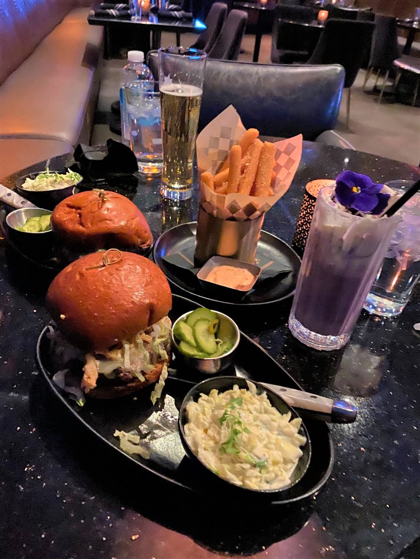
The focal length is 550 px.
Of the basket of fries and the tall cocktail glass at 337,272, which sits deeper in the scene? Answer in a sentence.
That would be the basket of fries.
Of the knife at 305,402 and the beer glass at 180,116, which sits deeper in the scene? Answer in a sentence.
That would be the beer glass.
Of the black oval plate at 166,420 and the spot at pixel 298,318, which sits deeper in the scene? Answer in a sentence.
That would be the spot at pixel 298,318.
Of the spot at pixel 134,226 and the burger at 111,325, which sits deeper in the scene? Answer in a sentence.
That would be the spot at pixel 134,226.
Of the spot at pixel 150,342 and the spot at pixel 104,218, which sits deeper in the scene? Answer in a sentence.
That would be the spot at pixel 104,218.
Quick check: how far is the knife at 305,402 from the basket of fries at 238,185 in cm? A rough figure will do. Tell me briefly.
Around 29 cm.
How distant is the tall cocktail glass at 337,272 from the burger at 111,325 in cm? A rough figure will do. Answer in a sentence.
I get 23 cm.
